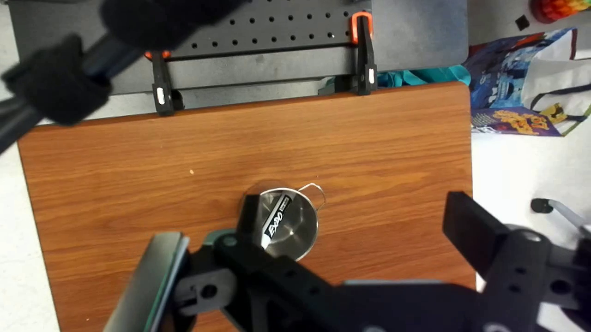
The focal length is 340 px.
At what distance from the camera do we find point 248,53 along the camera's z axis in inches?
17.76

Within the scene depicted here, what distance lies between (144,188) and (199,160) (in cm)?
7.5

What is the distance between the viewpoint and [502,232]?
0.380 feet

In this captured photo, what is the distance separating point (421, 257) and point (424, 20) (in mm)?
346

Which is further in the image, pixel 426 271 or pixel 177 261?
pixel 426 271

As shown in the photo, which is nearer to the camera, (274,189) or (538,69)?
(274,189)

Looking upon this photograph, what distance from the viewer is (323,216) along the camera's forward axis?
474 millimetres

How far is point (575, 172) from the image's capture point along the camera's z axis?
1.45m

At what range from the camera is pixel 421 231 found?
1.656 ft

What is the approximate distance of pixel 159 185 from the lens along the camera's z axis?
426 millimetres

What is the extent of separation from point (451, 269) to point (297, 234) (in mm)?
257

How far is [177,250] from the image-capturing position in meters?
0.10

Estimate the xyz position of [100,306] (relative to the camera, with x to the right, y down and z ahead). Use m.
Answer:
(-0.246, 0.178, 0.430)

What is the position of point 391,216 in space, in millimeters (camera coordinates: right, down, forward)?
(141, 72, 493)

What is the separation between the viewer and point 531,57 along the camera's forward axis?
96.1 centimetres

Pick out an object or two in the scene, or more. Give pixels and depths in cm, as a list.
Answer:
- marker (277, 216): 40.5 cm
- cup (300, 230): 45.7 cm

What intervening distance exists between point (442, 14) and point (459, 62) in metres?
0.07

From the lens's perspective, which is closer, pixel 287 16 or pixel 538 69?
pixel 287 16
